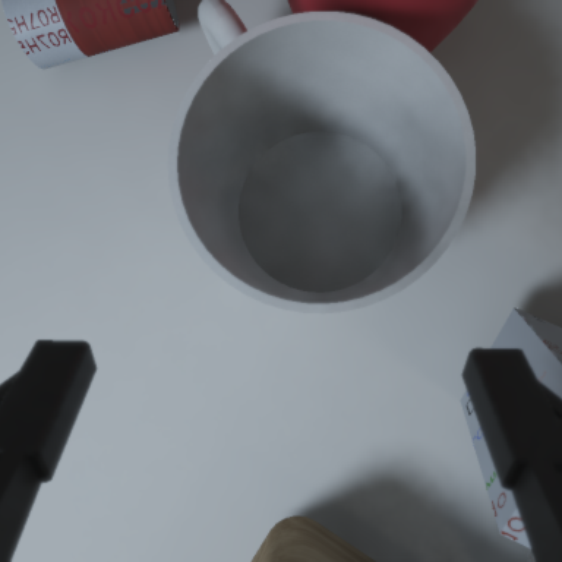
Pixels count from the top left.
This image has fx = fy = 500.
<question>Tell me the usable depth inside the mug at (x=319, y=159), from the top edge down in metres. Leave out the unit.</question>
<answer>0.071</answer>
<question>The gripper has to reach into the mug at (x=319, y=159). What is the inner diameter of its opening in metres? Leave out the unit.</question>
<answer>0.081</answer>
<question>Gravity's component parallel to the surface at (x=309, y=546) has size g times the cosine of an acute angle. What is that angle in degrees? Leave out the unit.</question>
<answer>0</answer>
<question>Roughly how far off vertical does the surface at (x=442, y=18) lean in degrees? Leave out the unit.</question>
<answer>7</answer>
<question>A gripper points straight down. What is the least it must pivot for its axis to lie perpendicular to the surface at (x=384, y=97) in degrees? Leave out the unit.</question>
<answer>86</answer>
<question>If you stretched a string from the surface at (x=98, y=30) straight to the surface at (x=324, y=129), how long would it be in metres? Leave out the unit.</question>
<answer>0.098</answer>
